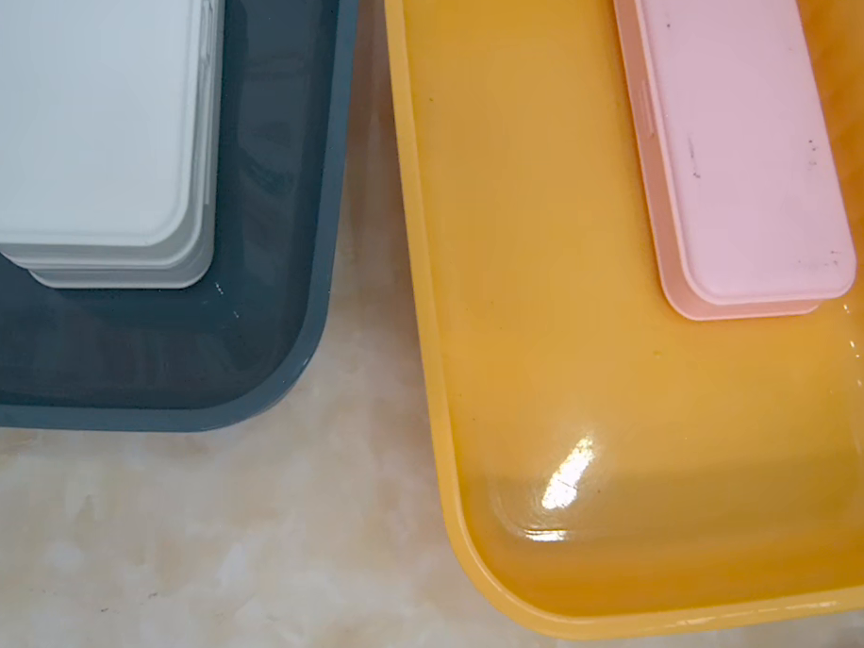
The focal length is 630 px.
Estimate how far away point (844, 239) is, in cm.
30.3
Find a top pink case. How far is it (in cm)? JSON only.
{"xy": [738, 164], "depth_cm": 30.7}
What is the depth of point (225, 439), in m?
0.305
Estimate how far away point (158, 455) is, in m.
0.302
